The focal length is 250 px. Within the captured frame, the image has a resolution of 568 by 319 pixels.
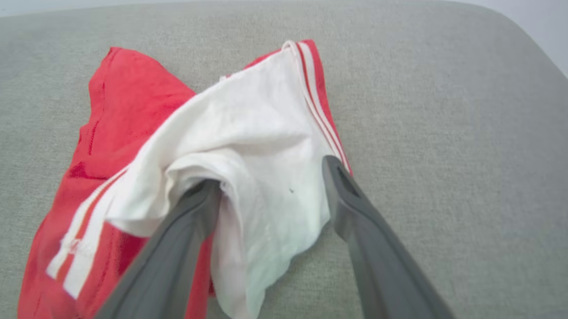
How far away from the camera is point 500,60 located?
0.888 ft

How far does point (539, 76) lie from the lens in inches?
10.28

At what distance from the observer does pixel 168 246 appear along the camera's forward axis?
2.64 inches

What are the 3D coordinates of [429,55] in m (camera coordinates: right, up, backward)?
(0.156, 0.112, -0.269)

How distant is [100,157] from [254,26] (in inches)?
9.07

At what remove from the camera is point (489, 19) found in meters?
0.324

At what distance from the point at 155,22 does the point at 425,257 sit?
1.291 feet

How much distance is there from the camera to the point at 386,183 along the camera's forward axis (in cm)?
18.8

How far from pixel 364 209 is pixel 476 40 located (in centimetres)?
33.0

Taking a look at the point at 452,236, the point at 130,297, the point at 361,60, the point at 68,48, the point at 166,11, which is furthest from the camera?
the point at 166,11

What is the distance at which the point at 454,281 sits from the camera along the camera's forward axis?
157mm

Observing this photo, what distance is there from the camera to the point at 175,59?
266 millimetres

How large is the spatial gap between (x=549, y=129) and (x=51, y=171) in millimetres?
429

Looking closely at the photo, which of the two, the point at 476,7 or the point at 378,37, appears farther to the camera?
the point at 476,7

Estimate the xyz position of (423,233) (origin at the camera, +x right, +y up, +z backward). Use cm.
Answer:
(9.1, -4.9, -17.1)

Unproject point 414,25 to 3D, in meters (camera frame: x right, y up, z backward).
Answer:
(0.160, 0.164, -0.304)

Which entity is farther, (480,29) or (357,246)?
(480,29)

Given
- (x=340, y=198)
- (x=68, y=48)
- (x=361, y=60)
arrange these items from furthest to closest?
(x=68, y=48) > (x=361, y=60) > (x=340, y=198)

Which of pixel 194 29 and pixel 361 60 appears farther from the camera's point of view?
pixel 194 29

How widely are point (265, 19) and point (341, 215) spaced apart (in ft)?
1.005

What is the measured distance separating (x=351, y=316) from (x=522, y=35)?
1.273 ft

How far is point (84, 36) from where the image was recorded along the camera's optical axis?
30.6cm

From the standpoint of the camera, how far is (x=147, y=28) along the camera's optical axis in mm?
310
